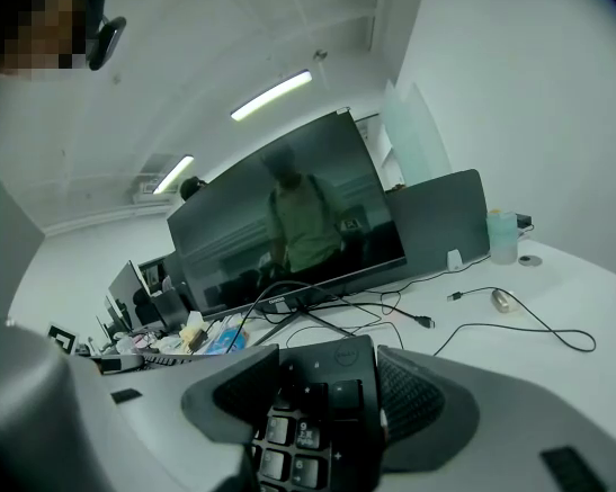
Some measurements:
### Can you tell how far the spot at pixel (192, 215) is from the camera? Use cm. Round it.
44 cm

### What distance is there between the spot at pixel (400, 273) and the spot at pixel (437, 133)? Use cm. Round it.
197 cm

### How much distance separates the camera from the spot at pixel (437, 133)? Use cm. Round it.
137 cm

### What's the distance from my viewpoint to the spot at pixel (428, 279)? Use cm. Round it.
38 cm

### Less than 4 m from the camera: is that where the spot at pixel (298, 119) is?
Yes

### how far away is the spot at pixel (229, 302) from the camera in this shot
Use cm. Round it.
44 cm

